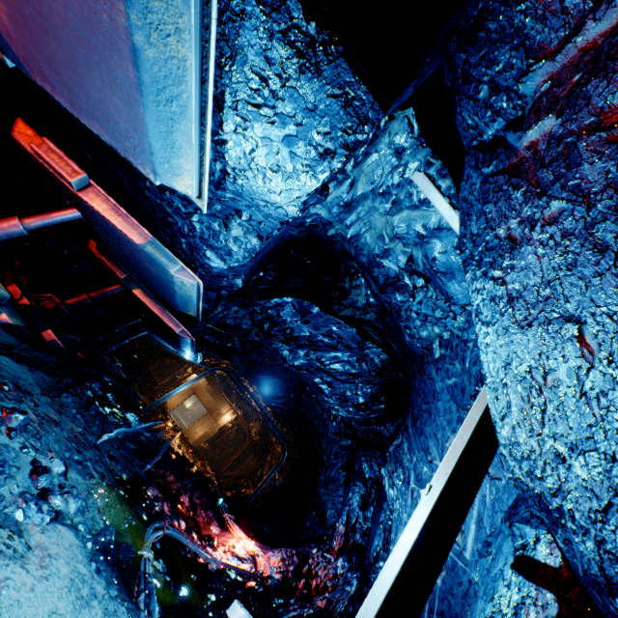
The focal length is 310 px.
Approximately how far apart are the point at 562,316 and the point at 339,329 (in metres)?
4.80

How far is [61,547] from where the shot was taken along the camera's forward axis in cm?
230

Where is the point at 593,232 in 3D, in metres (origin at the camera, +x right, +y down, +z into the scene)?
(1.01, -0.27, 1.10)

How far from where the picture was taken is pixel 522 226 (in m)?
1.44

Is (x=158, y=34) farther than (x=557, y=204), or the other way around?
(x=158, y=34)

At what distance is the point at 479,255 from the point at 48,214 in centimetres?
547

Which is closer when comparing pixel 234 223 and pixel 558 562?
pixel 558 562

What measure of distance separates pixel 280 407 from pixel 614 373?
1188cm

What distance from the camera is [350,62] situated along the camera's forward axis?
1.52 m

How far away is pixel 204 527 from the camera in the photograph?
6906 millimetres

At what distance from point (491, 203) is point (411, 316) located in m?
2.51

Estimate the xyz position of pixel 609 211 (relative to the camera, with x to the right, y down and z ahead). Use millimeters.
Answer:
(1011, -326, 1038)

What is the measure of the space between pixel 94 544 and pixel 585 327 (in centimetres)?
404

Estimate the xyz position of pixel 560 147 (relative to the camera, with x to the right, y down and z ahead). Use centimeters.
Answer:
(100, -64, 123)

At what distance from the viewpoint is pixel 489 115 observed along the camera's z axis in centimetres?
171

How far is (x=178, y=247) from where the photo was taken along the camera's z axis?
4.07 meters

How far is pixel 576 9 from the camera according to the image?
1.19m

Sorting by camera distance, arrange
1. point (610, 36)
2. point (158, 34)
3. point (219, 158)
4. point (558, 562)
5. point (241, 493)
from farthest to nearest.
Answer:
point (241, 493) → point (219, 158) → point (558, 562) → point (158, 34) → point (610, 36)

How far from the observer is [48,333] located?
5.85m

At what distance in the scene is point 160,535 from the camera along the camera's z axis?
171 inches

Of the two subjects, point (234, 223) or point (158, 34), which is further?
point (234, 223)

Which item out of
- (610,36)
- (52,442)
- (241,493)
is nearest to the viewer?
(610,36)

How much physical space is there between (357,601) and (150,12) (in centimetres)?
747
